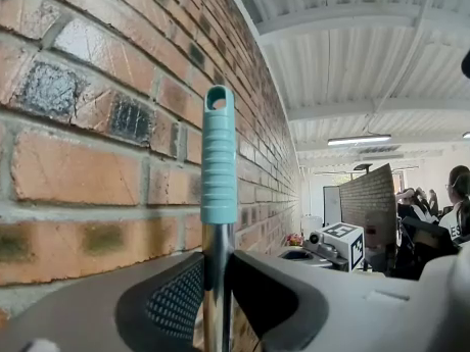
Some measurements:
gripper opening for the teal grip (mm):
22
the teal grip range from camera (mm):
100
